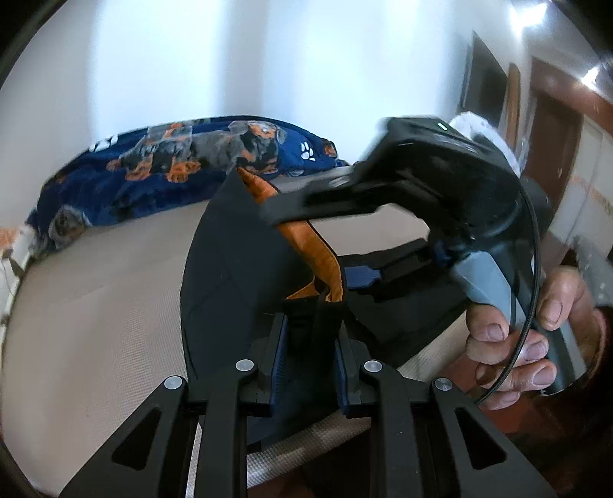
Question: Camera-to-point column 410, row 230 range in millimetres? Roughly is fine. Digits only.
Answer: 475

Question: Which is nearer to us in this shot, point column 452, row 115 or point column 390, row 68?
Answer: point column 390, row 68

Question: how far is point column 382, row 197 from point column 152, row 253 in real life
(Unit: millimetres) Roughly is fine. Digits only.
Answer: 402

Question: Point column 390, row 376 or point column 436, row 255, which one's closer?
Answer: point column 390, row 376

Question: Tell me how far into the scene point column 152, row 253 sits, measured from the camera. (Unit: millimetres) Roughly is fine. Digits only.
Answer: 355

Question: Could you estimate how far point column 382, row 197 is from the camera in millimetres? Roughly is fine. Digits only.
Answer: 100

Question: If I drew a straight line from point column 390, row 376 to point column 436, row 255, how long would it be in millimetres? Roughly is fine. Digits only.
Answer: 97

